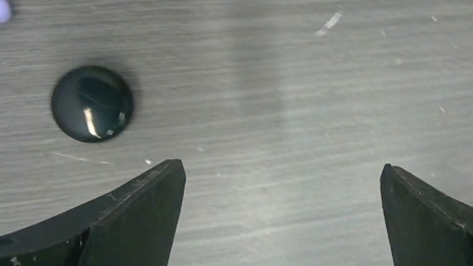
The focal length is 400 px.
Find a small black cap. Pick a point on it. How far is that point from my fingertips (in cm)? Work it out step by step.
Where the fingertips would meet: pixel (280, 170), depth ≈ 14.9 cm
Small black cap: pixel (90, 96), depth ≈ 24.1 cm
Ahead = object depth - fingertip depth = 24.1 - 14.9 = 9.2 cm
Right of the fingertips ≈ -11.6 cm
Down from the fingertips ≈ -3.4 cm
Straight-line distance = sqrt(ahead^2 + right^2 + down^2) = sqrt(9.2^2 + (-11.6)^2 + (-3.4)^2) = 15.2 cm
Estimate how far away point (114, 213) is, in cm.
9.2
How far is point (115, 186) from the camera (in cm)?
27.1
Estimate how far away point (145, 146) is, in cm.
27.1
